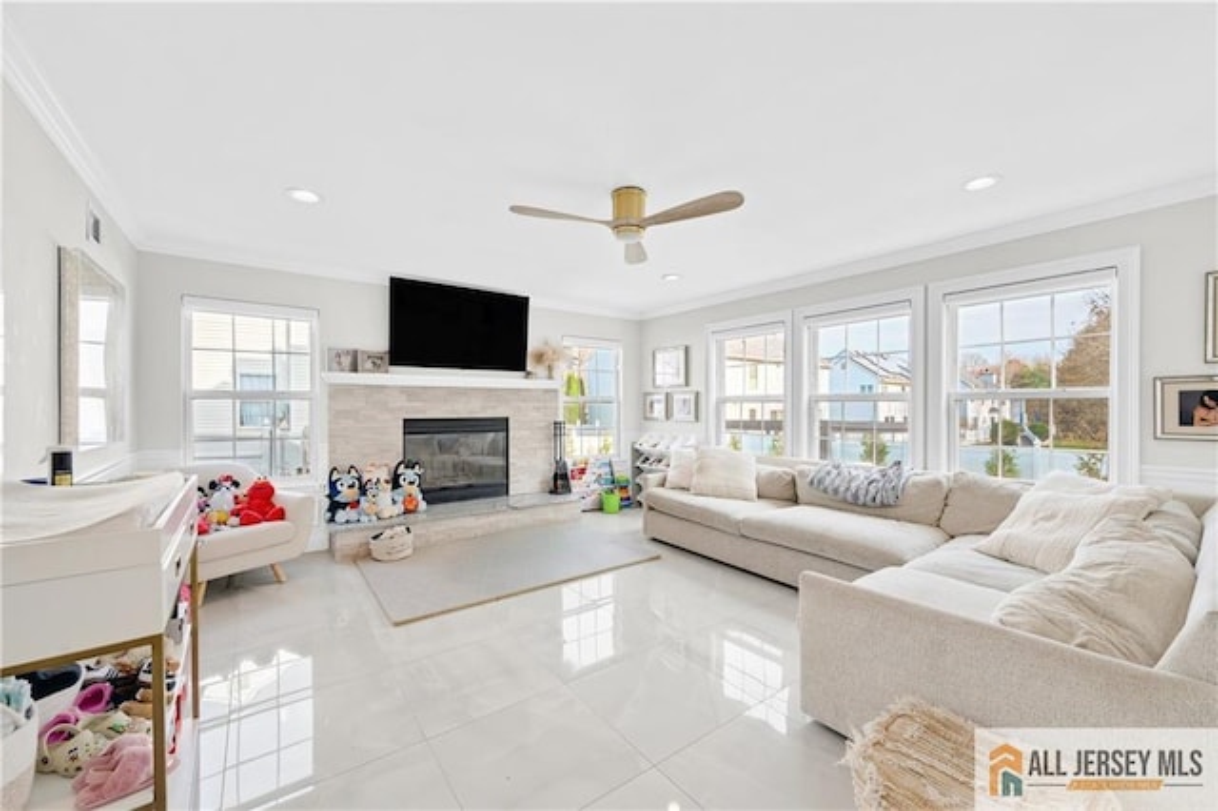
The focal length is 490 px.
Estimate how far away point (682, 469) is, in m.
4.531
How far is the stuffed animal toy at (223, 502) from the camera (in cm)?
328.9
